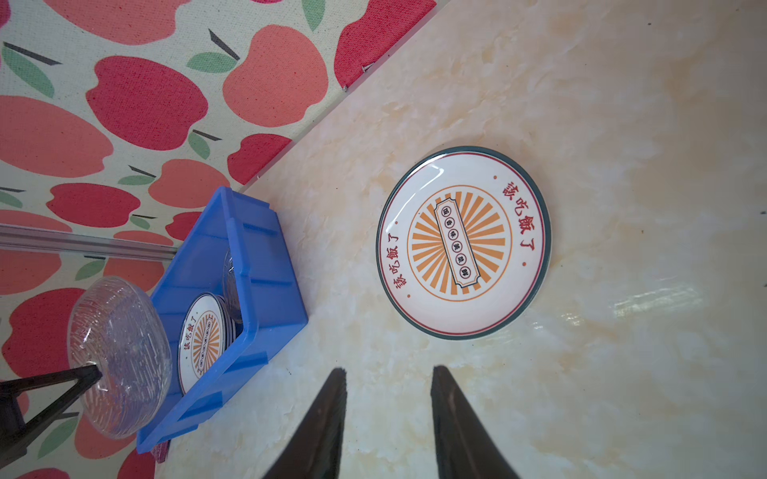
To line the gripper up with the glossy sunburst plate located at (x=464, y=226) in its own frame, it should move 8 cm right and 3 cm down.
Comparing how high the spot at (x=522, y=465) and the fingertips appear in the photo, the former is lower.
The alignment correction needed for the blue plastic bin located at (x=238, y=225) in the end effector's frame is 21 cm left and 8 cm down.
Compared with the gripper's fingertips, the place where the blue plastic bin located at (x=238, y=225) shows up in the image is higher.
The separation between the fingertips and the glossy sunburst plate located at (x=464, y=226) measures 20 cm.
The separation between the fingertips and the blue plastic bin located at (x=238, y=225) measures 36 cm.
